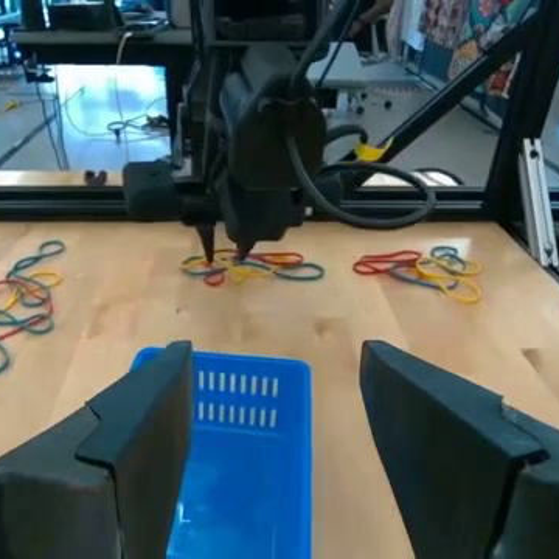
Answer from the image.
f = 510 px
Measured left/right from the fingertips, the blue basket at <244, 506> sits 3 millimeters left.
Counting only the direction the gripper points, the blue basket at <244, 506> is ahead of the jaw tips by 138 millimeters.
